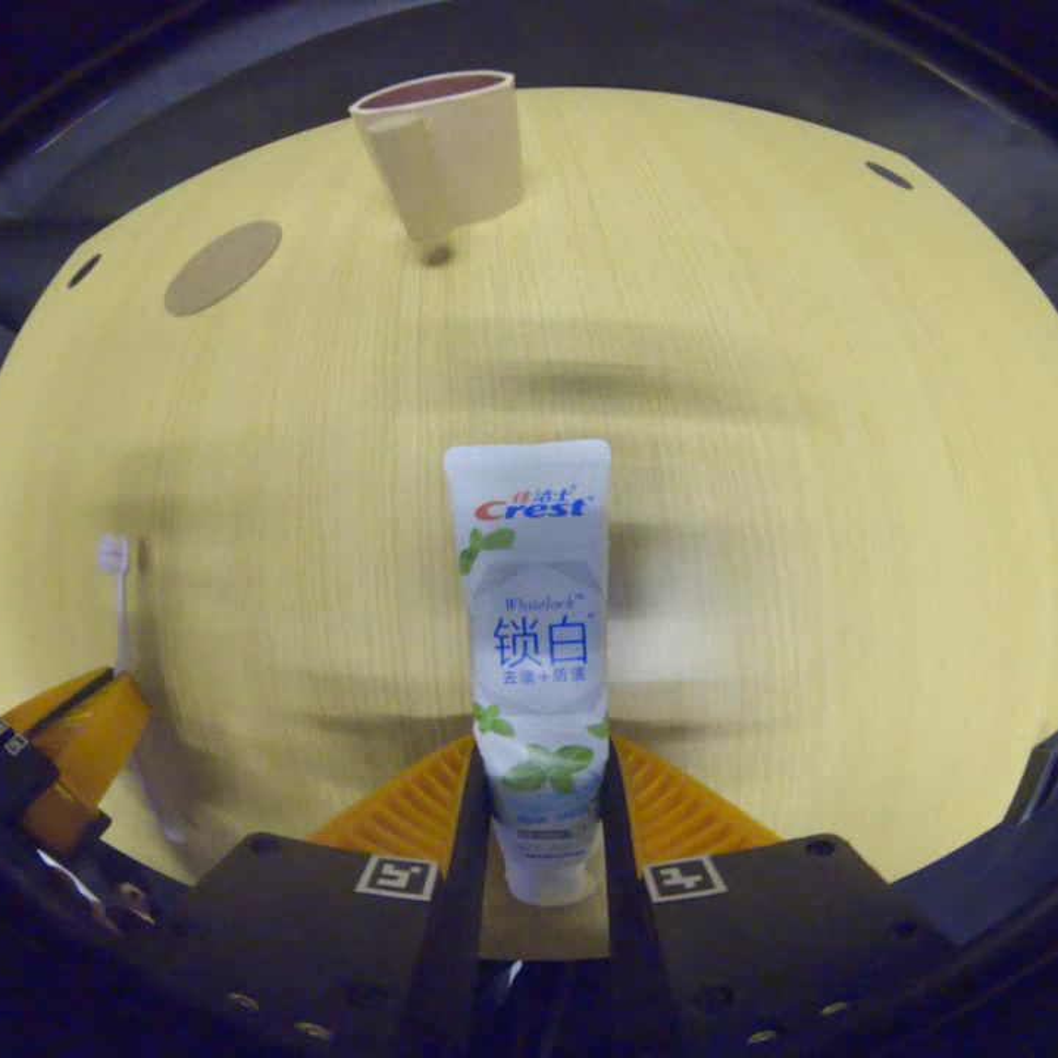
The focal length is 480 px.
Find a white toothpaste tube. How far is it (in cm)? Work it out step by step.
Pixel: (532, 632)
Edges: (472, 673), (607, 673)
Apparent size = 607 − 472 = 135 px
Physical size ≈ 3.2 cm
Depth = focal length × physical size ÷ apparent size = 480 × 3.2 ÷ 135 = 11.4 cm
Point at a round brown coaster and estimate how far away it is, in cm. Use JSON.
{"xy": [224, 266], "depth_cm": 17.9}
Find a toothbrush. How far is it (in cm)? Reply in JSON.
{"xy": [115, 556], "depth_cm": 15.6}
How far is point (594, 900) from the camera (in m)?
0.141
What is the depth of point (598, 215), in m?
0.166
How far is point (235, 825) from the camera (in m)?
0.149
